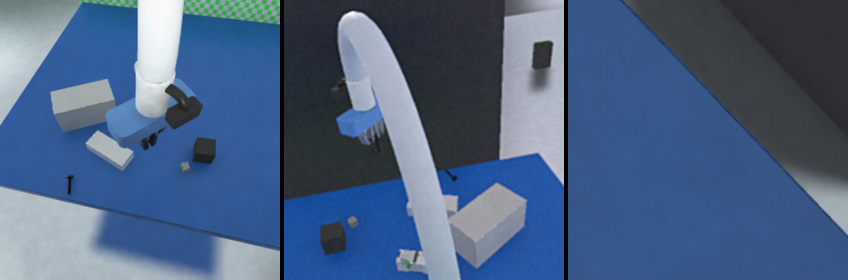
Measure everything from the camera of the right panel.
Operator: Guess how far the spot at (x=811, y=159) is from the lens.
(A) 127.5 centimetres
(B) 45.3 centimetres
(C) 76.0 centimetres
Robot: A
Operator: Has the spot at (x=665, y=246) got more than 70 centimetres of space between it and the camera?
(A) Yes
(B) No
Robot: B
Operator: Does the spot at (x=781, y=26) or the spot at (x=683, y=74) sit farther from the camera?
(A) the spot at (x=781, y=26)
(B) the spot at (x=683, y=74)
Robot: A
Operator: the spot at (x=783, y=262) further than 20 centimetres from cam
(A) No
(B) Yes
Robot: B
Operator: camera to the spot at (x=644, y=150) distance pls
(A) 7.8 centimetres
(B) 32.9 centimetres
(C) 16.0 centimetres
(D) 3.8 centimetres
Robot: B
